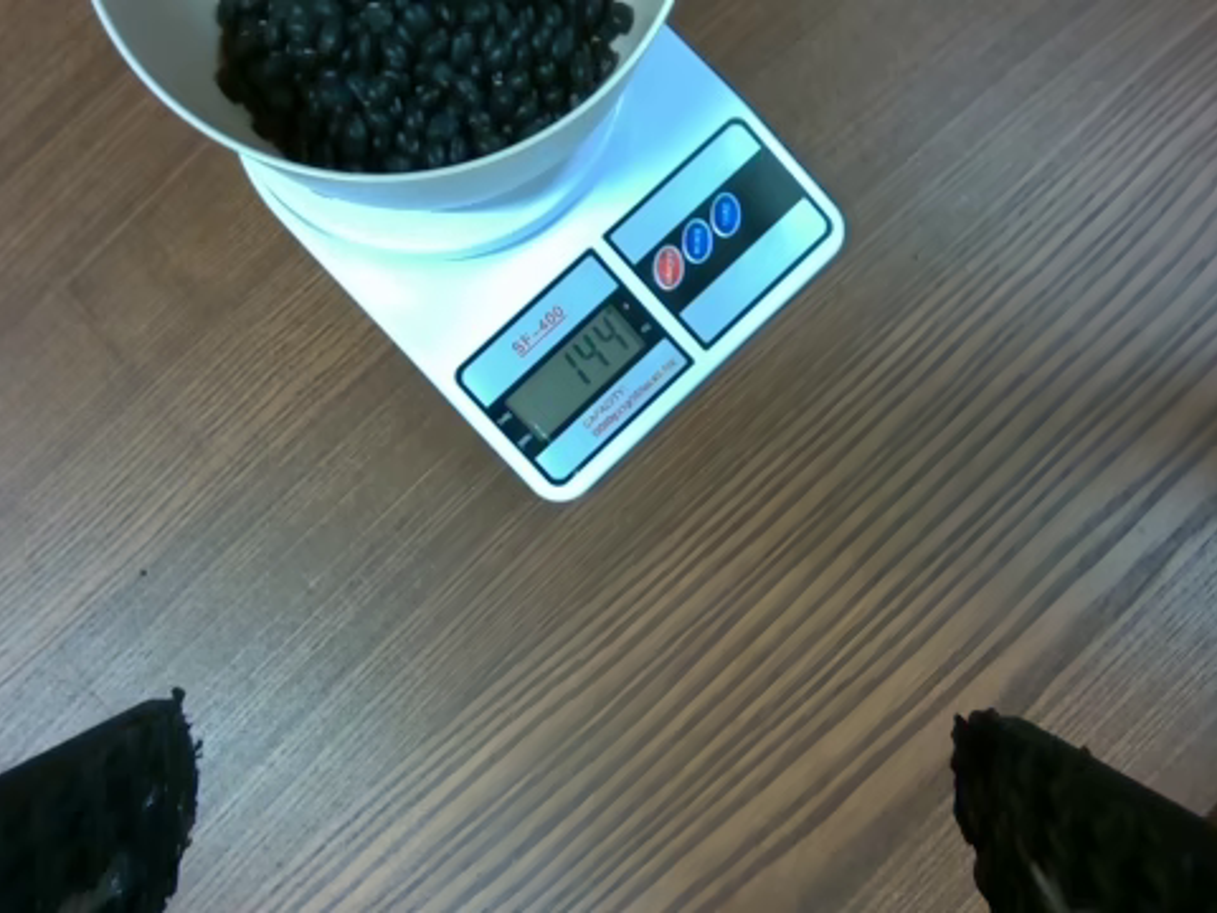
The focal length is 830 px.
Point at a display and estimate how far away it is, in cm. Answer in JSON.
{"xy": [602, 346], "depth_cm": 29.5}
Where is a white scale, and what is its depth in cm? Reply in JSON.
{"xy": [569, 300], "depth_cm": 29.2}
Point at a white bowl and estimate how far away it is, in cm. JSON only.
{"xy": [155, 51], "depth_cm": 22.8}
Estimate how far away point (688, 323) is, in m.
0.297
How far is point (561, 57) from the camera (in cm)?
26.2
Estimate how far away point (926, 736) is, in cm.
30.7
